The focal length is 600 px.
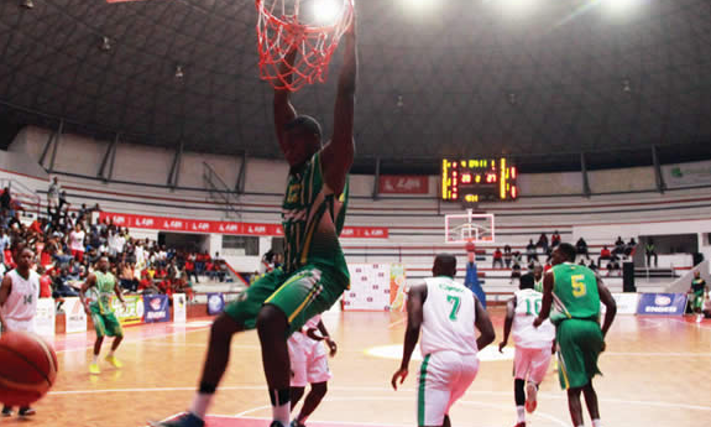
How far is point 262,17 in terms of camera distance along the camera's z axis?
18.8 feet

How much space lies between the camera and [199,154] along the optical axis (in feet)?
122

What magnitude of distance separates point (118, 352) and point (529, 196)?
3246 centimetres

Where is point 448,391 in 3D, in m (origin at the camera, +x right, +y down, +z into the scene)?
(0.66, 1.28, 4.37)

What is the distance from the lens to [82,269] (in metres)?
20.7

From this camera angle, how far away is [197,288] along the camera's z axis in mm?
29474

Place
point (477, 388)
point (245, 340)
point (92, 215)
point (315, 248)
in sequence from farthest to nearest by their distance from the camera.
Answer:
point (92, 215) > point (245, 340) > point (477, 388) > point (315, 248)

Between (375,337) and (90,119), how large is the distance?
2106 cm

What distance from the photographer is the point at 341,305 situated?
3166cm

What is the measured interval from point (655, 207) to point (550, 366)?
29450 millimetres

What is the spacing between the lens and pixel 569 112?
35.5 metres

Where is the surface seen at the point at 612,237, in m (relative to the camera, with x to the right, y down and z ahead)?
(15.09, 1.37, 36.16)

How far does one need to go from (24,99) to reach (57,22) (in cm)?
554

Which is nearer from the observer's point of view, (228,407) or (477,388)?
(228,407)

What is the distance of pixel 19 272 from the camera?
8.11m

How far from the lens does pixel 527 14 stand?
91.6 feet

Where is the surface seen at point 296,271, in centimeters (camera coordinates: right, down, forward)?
(-33, 32, 334)

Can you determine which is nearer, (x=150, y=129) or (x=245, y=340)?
(x=245, y=340)

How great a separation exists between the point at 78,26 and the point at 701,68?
29.6m

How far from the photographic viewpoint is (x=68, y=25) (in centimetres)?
2376

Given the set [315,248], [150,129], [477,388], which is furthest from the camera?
[150,129]

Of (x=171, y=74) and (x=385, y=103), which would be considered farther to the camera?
(x=385, y=103)

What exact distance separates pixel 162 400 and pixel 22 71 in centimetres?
2232
